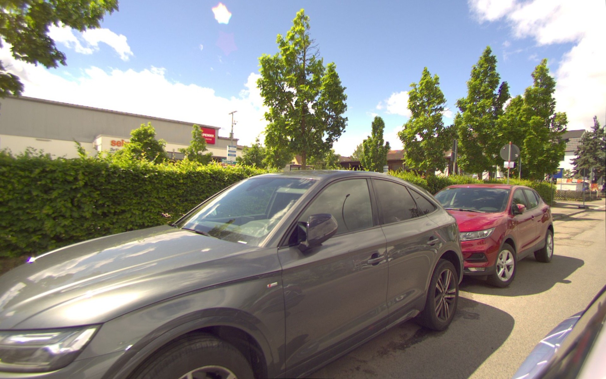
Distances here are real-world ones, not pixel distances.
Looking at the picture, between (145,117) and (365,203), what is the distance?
4085cm

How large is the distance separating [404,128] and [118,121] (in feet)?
112

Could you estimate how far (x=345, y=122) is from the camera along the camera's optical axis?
8482 mm

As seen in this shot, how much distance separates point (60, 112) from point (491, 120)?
38953 millimetres

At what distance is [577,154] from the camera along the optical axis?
194 ft

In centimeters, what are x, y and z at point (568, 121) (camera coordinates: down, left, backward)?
(-443, -1919, -2234)

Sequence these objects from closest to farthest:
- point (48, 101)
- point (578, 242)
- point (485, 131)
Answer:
point (578, 242)
point (485, 131)
point (48, 101)

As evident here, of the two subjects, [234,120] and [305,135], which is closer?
[305,135]

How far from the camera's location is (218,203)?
3181 millimetres

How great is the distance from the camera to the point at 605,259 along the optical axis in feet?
22.1

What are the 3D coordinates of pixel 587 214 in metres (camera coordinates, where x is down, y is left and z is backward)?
(1.52, -15.86, -17.22)

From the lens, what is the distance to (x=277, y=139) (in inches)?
344

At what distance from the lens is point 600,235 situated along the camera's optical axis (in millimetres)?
10009

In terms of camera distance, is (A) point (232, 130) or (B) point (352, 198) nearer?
(B) point (352, 198)

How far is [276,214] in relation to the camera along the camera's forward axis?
379 centimetres

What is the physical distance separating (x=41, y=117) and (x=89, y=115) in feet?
13.5

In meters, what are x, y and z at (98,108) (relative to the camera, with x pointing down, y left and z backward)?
(-8.26, 22.30, -34.75)

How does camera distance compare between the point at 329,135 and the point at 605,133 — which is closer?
the point at 329,135

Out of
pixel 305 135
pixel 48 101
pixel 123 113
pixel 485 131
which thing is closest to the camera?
pixel 305 135

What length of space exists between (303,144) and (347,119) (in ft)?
4.64

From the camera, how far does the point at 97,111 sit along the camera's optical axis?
35.0 metres

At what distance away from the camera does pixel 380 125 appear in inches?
1647

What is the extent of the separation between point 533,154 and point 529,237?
21831 millimetres
